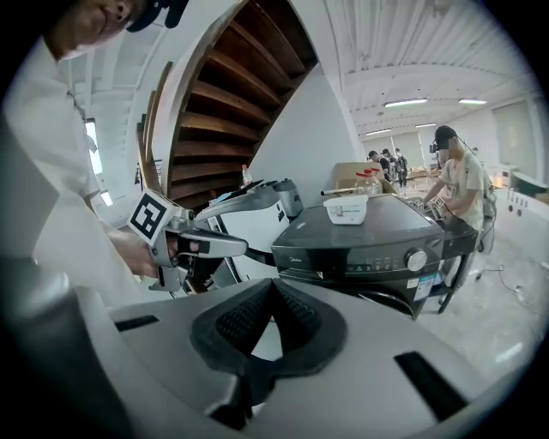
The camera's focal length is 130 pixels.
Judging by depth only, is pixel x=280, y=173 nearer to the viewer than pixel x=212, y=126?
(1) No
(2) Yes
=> (1) No
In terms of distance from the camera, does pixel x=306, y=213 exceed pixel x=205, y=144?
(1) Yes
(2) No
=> (2) No
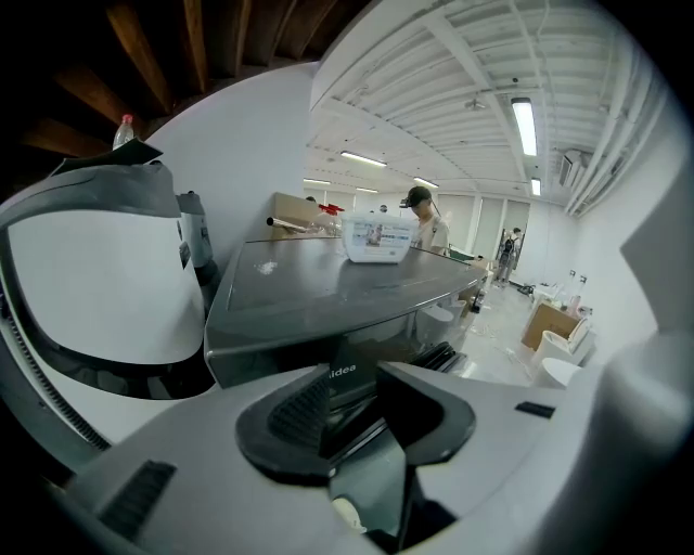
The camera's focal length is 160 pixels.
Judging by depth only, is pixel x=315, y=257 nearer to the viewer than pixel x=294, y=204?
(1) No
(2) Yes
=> (2) Yes
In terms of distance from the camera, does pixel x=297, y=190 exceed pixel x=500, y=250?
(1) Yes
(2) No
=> (2) No
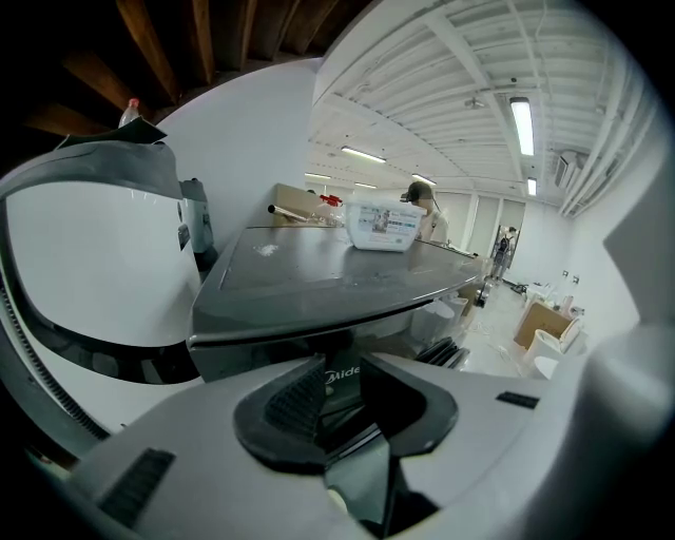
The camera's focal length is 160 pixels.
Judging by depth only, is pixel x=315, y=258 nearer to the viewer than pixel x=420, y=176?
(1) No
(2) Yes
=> (2) Yes
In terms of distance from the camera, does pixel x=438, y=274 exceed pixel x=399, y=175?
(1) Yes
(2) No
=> (2) No
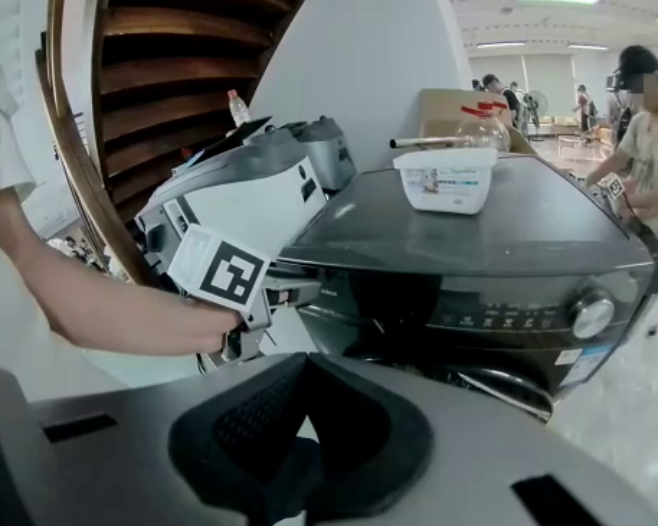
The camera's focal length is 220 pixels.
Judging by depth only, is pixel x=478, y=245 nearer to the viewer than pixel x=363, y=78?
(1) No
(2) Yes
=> (2) Yes
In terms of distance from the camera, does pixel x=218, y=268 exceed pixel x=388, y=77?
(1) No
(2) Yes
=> (1) No
